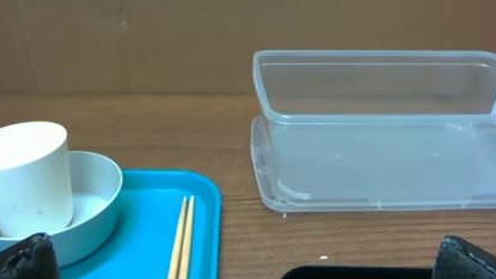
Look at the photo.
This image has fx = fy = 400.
### What's the z-distance of the cup at (x=17, y=179) from the camera? In millimetres, please. Digits only.
290

### The cup at (x=17, y=179) is on the left or the right of the end effector?
left

